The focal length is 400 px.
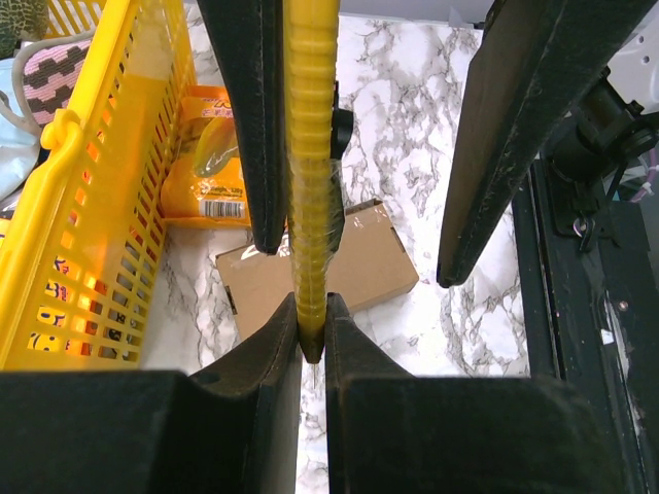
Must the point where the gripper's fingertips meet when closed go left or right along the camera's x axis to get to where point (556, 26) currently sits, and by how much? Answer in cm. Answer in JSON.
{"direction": "right", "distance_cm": 4.4}

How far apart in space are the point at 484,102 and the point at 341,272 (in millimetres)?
308

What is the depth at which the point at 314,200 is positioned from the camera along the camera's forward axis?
88 mm

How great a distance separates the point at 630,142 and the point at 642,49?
0.086 m

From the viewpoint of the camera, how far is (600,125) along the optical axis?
413mm

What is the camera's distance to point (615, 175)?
0.463 m

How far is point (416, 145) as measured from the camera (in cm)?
52.2

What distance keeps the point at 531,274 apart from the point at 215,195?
0.365m

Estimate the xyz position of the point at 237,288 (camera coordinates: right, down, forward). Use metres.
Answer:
(-0.090, 0.035, 0.383)

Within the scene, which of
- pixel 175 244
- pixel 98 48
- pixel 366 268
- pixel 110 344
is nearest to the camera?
pixel 98 48

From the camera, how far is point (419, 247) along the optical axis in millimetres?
467

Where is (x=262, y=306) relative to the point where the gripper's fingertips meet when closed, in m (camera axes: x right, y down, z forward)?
(-0.059, 0.032, 0.228)

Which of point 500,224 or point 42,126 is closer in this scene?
point 42,126

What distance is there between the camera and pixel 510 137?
79 mm

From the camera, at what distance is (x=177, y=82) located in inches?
17.07

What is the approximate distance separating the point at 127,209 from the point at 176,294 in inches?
5.09

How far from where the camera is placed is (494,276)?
1.502 feet

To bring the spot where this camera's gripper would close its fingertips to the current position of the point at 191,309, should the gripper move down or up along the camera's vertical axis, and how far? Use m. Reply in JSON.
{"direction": "down", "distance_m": 0.042}

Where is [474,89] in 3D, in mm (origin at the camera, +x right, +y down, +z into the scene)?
(36, -42, 103)

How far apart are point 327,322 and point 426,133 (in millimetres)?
470

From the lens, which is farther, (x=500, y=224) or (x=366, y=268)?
(x=500, y=224)

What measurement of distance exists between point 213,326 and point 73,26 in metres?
0.385

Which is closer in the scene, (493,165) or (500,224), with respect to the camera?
(493,165)

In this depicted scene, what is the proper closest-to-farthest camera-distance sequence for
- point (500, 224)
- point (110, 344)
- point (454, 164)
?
1. point (454, 164)
2. point (110, 344)
3. point (500, 224)

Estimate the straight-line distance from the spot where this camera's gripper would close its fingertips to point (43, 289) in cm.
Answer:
15.5

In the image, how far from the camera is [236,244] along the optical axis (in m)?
0.457

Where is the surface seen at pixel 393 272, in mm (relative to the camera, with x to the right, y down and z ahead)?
(61, 20, 398)
